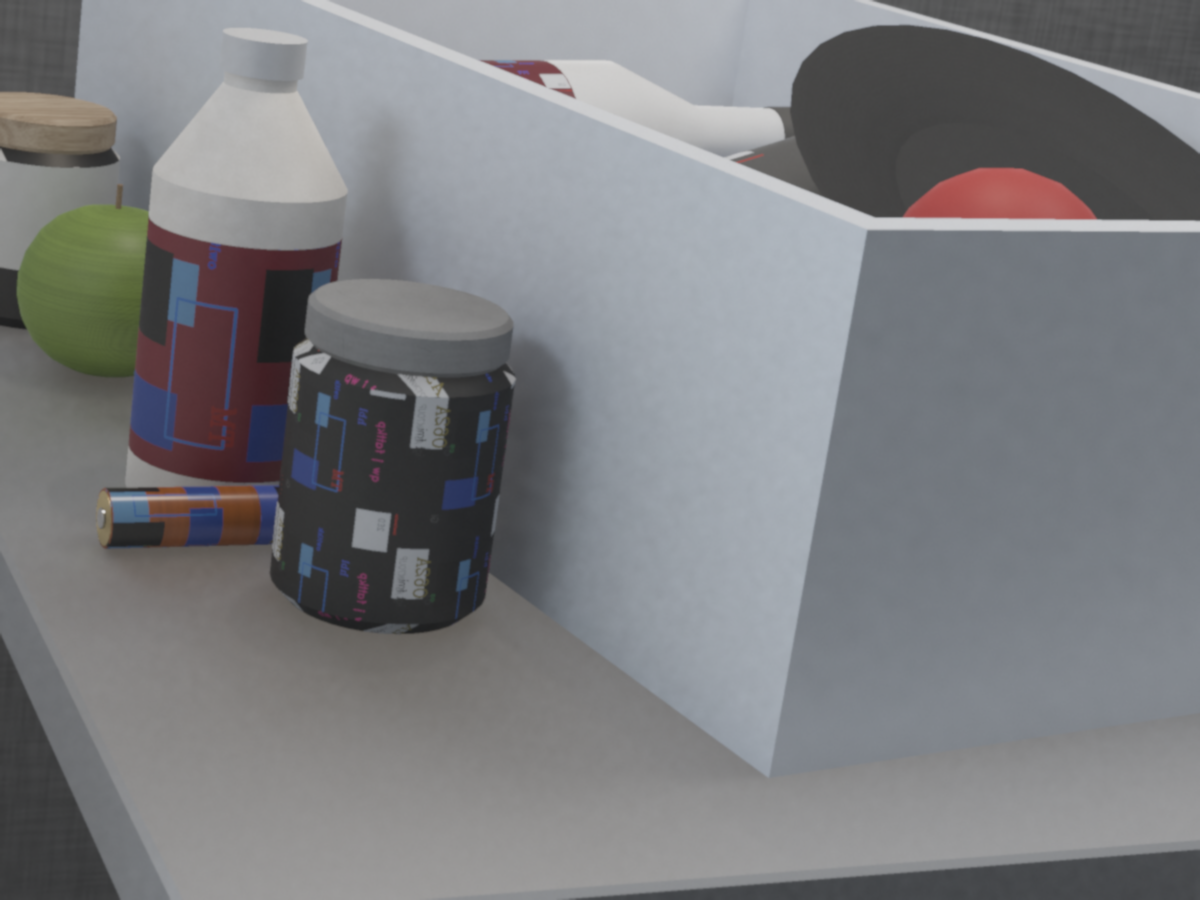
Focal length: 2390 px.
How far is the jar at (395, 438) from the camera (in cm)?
80.8
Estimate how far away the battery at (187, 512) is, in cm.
81.0
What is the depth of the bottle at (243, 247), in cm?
85.2
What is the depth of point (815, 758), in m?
0.728
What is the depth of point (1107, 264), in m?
0.726
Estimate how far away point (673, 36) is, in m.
1.326
